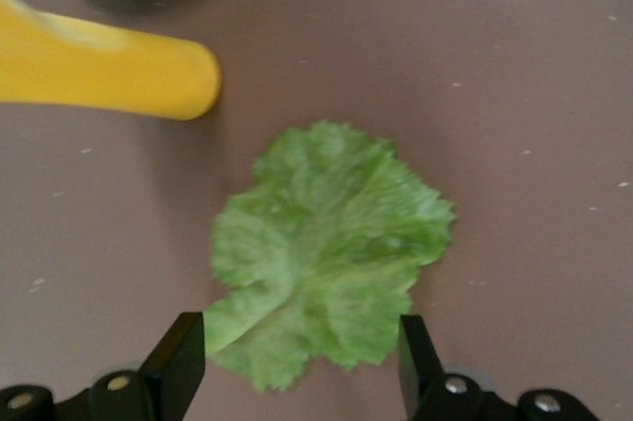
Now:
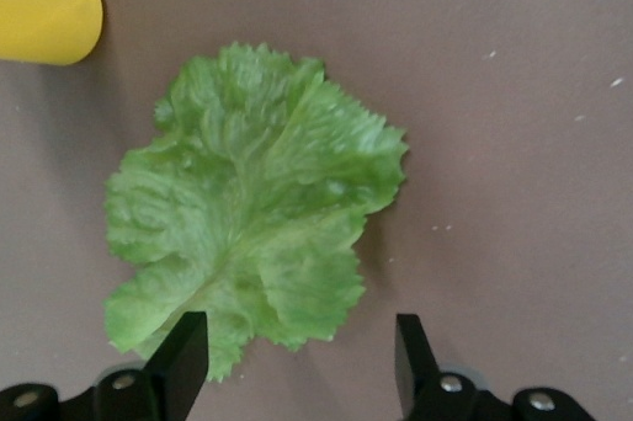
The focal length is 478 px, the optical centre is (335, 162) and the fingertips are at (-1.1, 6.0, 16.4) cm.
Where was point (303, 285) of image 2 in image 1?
[364, 317]
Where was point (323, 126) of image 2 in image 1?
[391, 195]
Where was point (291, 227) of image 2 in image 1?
[355, 269]
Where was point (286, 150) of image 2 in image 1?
[360, 210]
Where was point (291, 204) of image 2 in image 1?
[357, 252]
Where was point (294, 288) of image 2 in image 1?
[356, 319]
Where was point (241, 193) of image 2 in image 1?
[317, 238]
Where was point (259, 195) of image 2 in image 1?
[332, 241]
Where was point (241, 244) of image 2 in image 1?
[313, 279]
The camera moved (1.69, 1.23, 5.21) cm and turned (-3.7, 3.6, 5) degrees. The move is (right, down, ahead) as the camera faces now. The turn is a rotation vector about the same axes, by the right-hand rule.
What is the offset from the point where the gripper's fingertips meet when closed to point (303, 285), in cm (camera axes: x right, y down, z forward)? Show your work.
Match in image 1: (364, 317)
Lens distortion: small
With the camera's turn undone = (364, 317) rotated by (3.7, -3.6, -5) degrees = (345, 281)
Disparity in x = 345 - 303 = 42 px
Pixels from centre = 345 - 335 = 10 px
Depth = (focal length · move right - pixels from centre · move ahead) / disparity = (478 · 1.69 - 10 · 5.21) / 42 = (807.82 - 52.1) / 42 = 755.72 / 42 = 18.0 cm
Right of the camera = (x - centre x) · depth / focal length = (303 - 335) · 18.0 / 478 = -1.2 cm
Down from the camera = (y - centre y) · depth / focal length = (285 - 162) · 18.0 / 478 = 4.6 cm
From the fingertips = (right, down, depth) - fingertips = (-1.2, 4.6, 18.0) - (-1.1, 6.0, 16.4) = (-0.1, -1.4, 1.6) cm
Between the fingers? no
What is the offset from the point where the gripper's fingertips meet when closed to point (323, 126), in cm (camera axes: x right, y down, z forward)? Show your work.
Match in image 1: (391, 195)
Lens distortion: small
With the camera's turn undone = (391, 195) rotated by (3.7, -3.6, -5) degrees = (362, 160)
Disparity in x = 362 - 323 = 39 px
Pixels from centre = 362 - 335 = 27 px
Depth = (focal length · move right - pixels from centre · move ahead) / disparity = (478 · 1.69 - 27 · 5.21) / 39 = (807.82 - 140.67) / 39 = 667.15 / 39 = 17.1 cm
Right of the camera = (x - centre x) · depth / focal length = (323 - 335) · 17.1 / 478 = -0.4 cm
Down from the camera = (y - centre y) · depth / focal length = (126 - 162) · 17.1 / 478 = -1.3 cm
From the fingertips = (right, down, depth) - fingertips = (-0.4, -1.3, 17.1) - (-1.1, 6.0, 16.4) = (0.7, -7.3, 0.7) cm
Between the fingers? no
